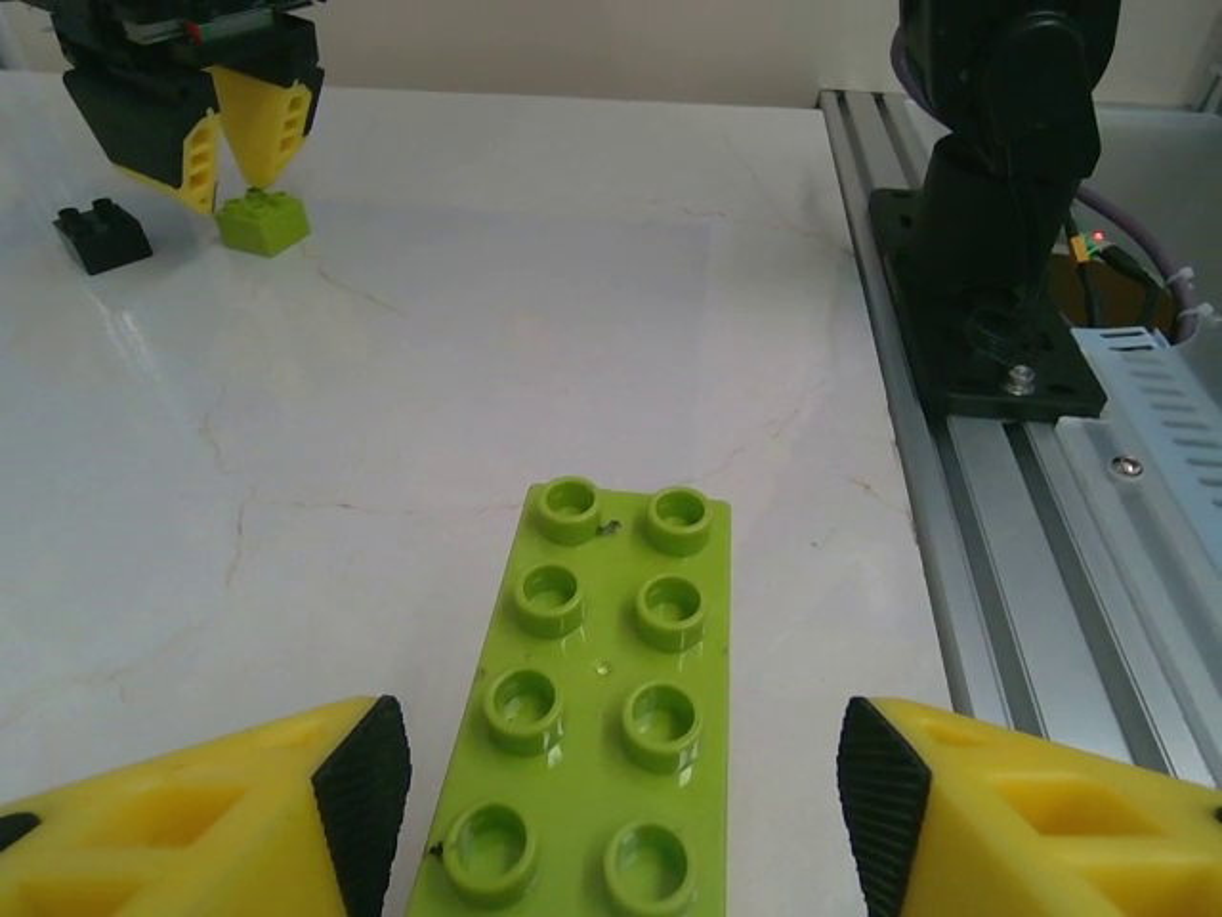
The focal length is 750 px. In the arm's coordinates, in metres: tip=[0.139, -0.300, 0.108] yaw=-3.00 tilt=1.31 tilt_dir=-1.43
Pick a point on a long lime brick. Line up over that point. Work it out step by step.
Long lime brick: pixel (598, 736)
Going straight down, the gripper lands at: (624, 737)
Error right in the picture ≈ -0.002 m
Error up in the picture ≈ -0.003 m
Picture right, in the arm's axes = (cos(yaw), sin(yaw)) = (cos(-3.00), sin(-3.00)) = (-0.990, -0.141)
Picture up, in the arm's axes = (-sin(yaw), cos(yaw)) = (0.141, -0.990)
Move = error right * picture right + error up * picture up = -0.002 * (-0.990, -0.141) + (-0.003) * (0.141, -0.990) = (0.002, 0.003) m
Target = tip + move = (0.139, -0.300) + (0.002, 0.003) = (0.141, -0.297) m
Length of the move = sqrt(0.002^2 + 0.003^2) = 0.004 m
Lined up already (within 0.02 m)? 0.004 < 0.02, so yes
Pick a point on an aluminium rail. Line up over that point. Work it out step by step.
Aluminium rail: pixel (1070, 574)
Going straight down, the gripper lands at: (624, 737)
Error right in the picture ≈ 0.145 m
Error up in the picture ≈ 0.110 m
Picture right, in the arm's axes = (cos(yaw), sin(yaw)) = (cos(-3.00), sin(-3.00)) = (-0.990, -0.141)
Picture up, in the arm's axes = (-sin(yaw), cos(yaw)) = (0.141, -0.990)
Move = error right * picture right + error up * picture up = 0.145 * (-0.990, -0.141) + 0.110 * (0.141, -0.990) = (-0.128, -0.129) m
Target = tip + move = (0.139, -0.300) + (-0.128, -0.129) = (0.011, -0.429) m
Length of the move = sqrt((-0.128)^2 + (-0.129)^2) = 0.182 m
Lined up already (within 0.02 m)? 0.182 >= 0.02, so no
